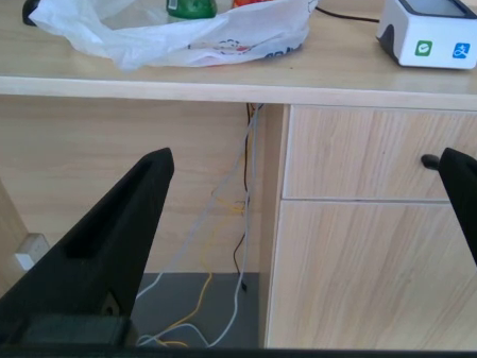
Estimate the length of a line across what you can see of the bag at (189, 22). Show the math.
True size: about 28.8 cm
Edge pixels: (35, 22), (307, 22)
Apparent size = 307 - 35 = 272 px
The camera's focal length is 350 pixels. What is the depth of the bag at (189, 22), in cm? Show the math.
Distance = focal length * true size / apparent size = 350 * 28.8 / 272 = 37.1 cm
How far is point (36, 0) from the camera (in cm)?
46.3
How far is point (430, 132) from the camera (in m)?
0.394
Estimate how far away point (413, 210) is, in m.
0.481
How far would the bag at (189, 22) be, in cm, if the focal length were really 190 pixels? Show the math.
Distance = focal length * true size / apparent size = 190 * 28.8 / 272 = 20.1 cm
